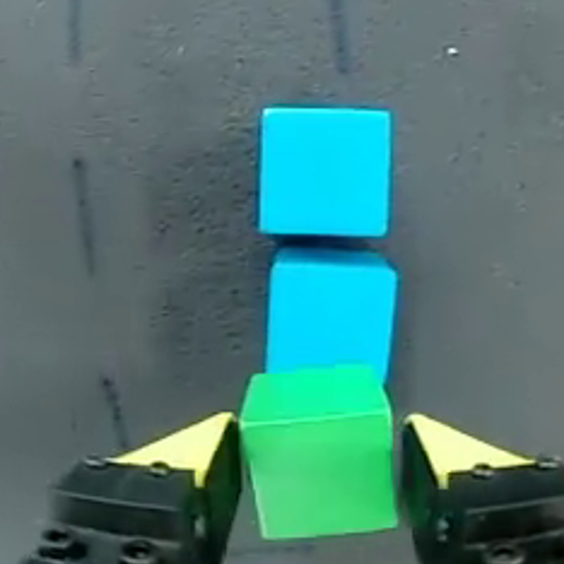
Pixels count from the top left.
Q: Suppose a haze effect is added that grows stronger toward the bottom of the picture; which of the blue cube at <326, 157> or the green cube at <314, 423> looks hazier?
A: the green cube
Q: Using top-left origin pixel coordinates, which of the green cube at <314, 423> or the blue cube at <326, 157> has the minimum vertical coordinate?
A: the blue cube
